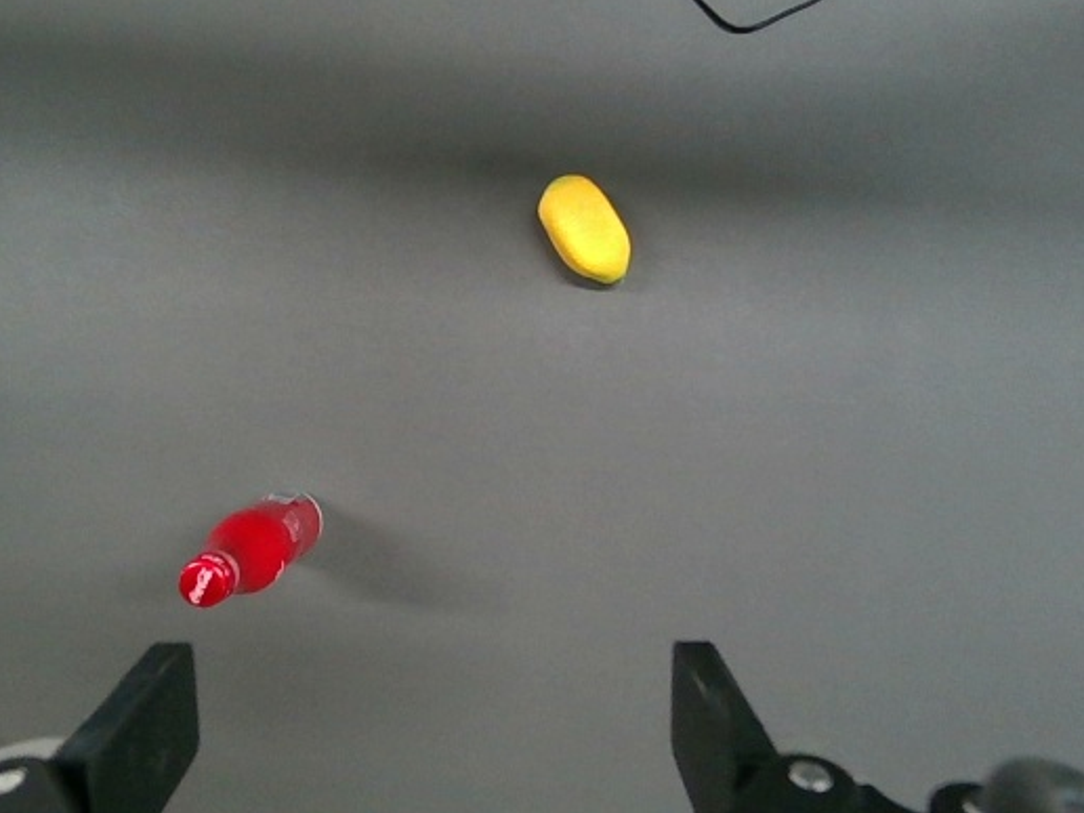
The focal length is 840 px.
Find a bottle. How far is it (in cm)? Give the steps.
Pixel: (263, 536)
Edges: (224, 522), (277, 579)
Span in the image = √((277 - 224)² + (579 - 522)²) = 78 px
Actual span ≈ 5.0 cm
Distance from the camera = focal length × actual span / span in the image = 840 × 5.0 / 78 = 53.8 cm
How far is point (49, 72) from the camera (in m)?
0.642
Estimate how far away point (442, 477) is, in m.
0.639
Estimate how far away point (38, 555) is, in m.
0.653
